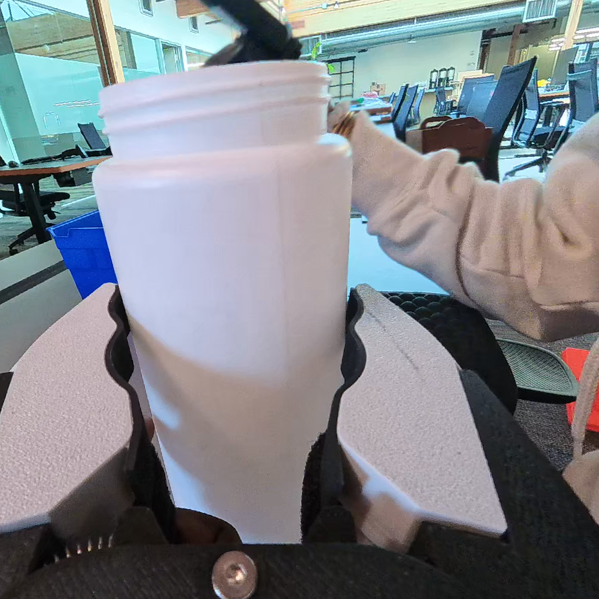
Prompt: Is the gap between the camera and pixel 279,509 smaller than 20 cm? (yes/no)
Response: yes

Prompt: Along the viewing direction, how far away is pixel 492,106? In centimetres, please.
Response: 224.5

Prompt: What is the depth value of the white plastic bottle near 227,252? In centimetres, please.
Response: 8.5

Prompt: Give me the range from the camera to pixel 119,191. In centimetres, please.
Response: 8.1

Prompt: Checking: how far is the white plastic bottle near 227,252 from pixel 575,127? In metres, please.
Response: 3.909

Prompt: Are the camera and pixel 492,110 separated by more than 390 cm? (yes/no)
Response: no

